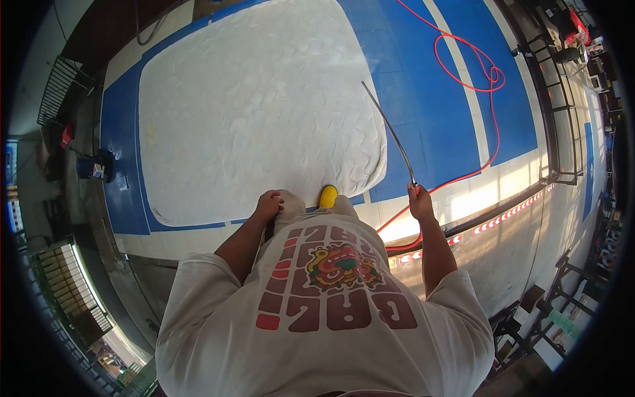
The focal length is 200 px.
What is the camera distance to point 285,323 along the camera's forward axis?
17.4 centimetres

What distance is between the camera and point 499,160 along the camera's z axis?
1174 mm

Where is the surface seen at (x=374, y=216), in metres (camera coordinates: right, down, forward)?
(0.378, 0.334, 1.299)

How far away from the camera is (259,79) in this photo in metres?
1.266

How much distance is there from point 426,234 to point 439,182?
983 mm

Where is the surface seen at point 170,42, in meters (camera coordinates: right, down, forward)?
(-1.362, -1.144, 1.230)

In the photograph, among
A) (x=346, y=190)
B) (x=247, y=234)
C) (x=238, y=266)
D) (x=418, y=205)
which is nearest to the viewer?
(x=238, y=266)

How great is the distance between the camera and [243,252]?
407 mm

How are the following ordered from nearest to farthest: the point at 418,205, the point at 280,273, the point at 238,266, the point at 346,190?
the point at 280,273
the point at 238,266
the point at 418,205
the point at 346,190

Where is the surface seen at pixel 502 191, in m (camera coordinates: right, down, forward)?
(1.628, 0.219, 1.223)

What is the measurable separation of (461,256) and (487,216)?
39.7cm

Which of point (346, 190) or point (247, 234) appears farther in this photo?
point (346, 190)

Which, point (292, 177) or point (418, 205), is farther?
point (292, 177)

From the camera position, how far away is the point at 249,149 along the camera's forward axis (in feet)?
4.293

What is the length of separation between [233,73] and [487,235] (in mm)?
2395

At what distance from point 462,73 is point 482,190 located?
95.3 centimetres

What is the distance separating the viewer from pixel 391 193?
130.1 centimetres

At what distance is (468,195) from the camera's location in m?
1.225

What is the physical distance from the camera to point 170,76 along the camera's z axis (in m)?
1.280

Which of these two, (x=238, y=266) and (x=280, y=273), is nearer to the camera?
(x=280, y=273)

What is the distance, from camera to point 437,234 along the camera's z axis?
1.483 feet

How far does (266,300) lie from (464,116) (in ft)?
5.302

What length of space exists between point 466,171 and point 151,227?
274.9 centimetres
